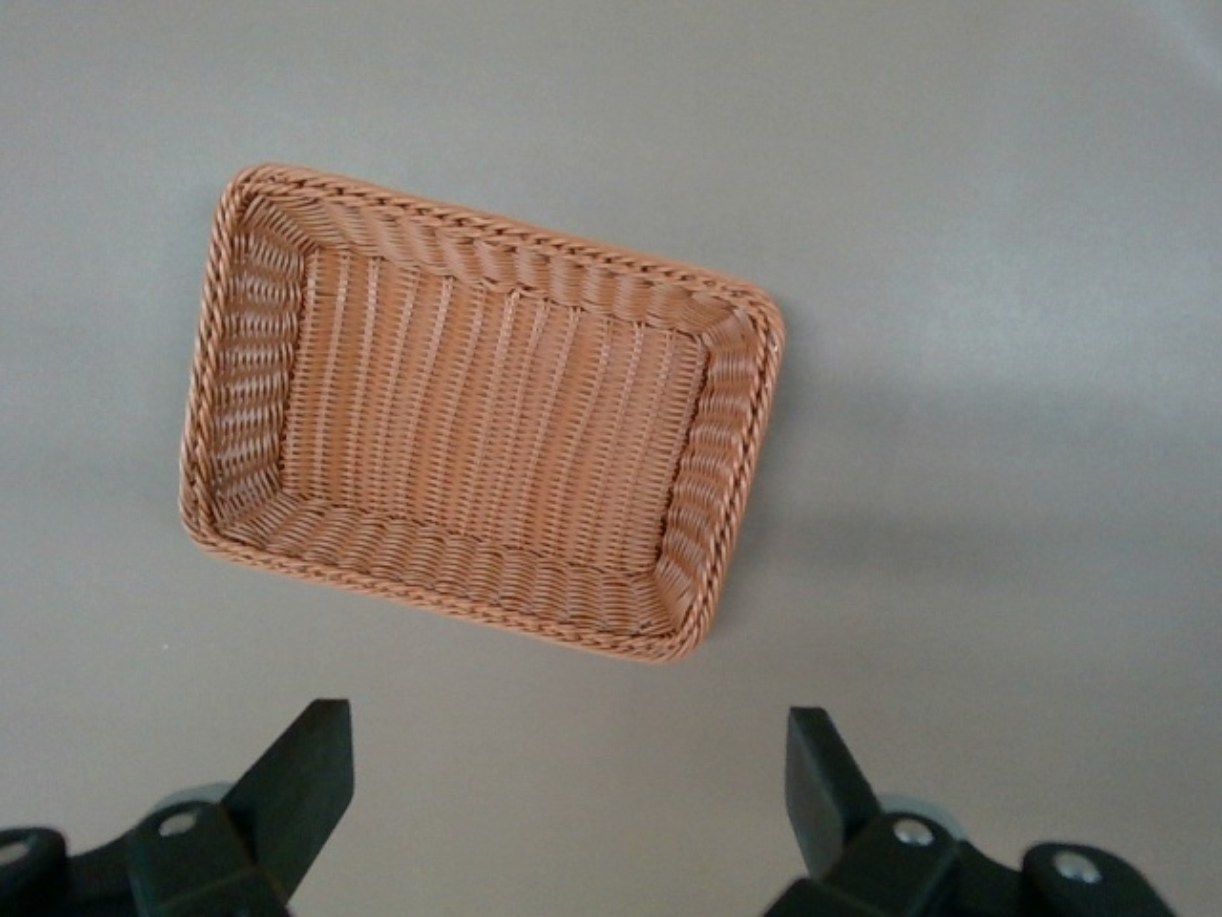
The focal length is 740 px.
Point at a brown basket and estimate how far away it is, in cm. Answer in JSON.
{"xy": [485, 419], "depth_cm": 51.0}
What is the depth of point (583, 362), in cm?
50.2
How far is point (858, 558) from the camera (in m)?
0.528
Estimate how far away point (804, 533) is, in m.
0.525
